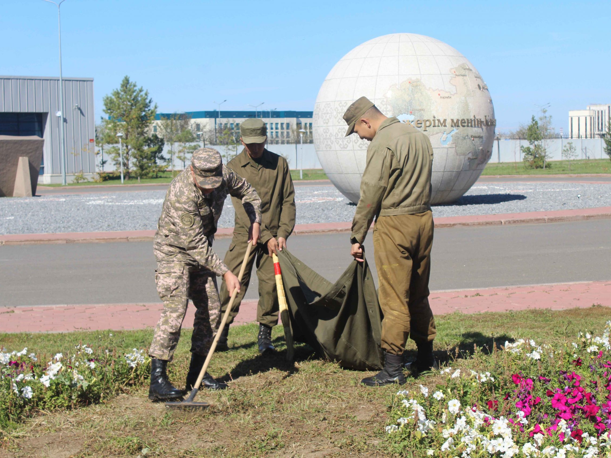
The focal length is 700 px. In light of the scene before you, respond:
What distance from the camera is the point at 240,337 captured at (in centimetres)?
652

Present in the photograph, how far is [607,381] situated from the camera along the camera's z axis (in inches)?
171

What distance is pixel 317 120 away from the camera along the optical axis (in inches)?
765

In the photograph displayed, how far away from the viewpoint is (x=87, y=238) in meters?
14.3

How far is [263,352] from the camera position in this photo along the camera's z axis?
5922 millimetres

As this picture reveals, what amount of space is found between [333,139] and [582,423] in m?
15.4

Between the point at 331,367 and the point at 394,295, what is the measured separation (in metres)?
0.95

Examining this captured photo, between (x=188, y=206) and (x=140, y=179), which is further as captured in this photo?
(x=140, y=179)

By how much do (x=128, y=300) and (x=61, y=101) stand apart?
3900cm

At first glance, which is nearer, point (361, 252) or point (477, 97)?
point (361, 252)

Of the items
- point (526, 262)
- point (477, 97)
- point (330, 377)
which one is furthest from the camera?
point (477, 97)

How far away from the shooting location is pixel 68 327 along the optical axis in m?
6.94

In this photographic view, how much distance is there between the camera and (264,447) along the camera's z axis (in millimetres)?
3929

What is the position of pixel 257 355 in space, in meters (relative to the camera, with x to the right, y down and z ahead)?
(-0.40, 1.07, 5.93)

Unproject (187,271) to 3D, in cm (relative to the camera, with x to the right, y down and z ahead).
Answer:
(-80, 29, 472)

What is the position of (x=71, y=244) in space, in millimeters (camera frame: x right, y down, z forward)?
(-4686, 301, 14032)

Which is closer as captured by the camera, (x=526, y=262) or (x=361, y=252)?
(x=361, y=252)

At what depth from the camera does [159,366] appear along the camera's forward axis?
4723mm

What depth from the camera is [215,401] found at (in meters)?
4.73

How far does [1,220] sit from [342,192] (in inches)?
362

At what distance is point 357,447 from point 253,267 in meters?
7.40

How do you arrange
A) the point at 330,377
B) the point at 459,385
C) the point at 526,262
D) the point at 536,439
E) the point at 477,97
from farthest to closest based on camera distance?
the point at 477,97 > the point at 526,262 > the point at 330,377 > the point at 459,385 > the point at 536,439

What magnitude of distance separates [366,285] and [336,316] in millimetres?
330
